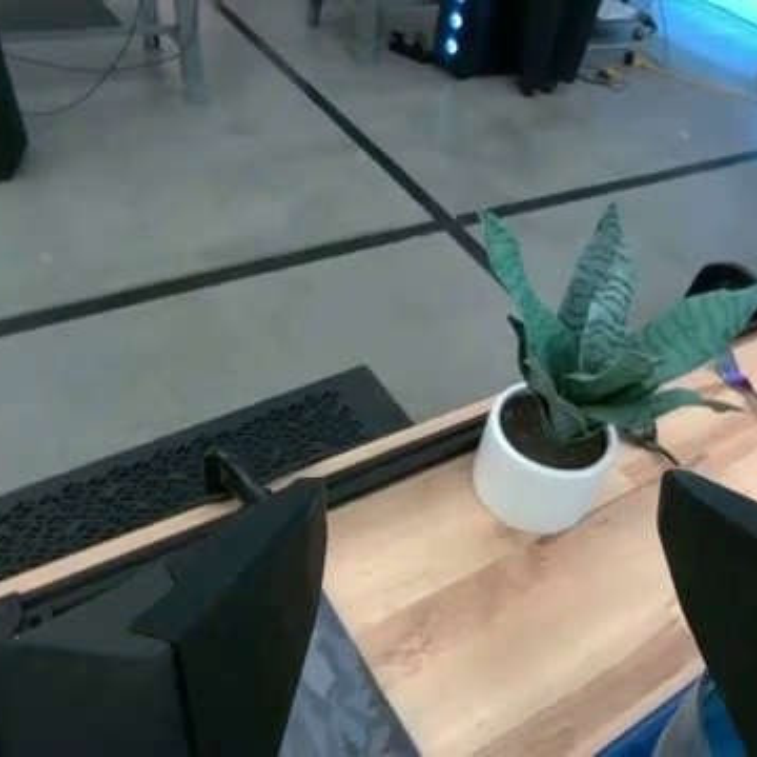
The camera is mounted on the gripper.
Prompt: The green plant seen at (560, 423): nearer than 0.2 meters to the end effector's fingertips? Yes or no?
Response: no

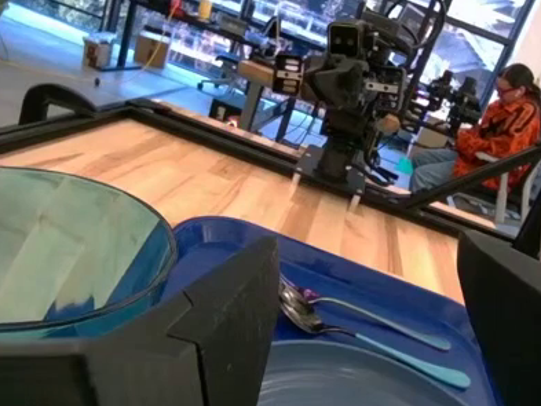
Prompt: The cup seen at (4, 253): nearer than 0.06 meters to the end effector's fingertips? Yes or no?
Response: no

